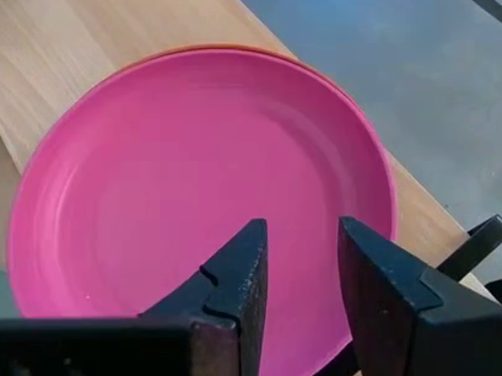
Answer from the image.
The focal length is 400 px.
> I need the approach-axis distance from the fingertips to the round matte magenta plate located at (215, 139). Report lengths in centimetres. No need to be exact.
About 14 centimetres along the axis.
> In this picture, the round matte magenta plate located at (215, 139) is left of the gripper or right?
Should be left.
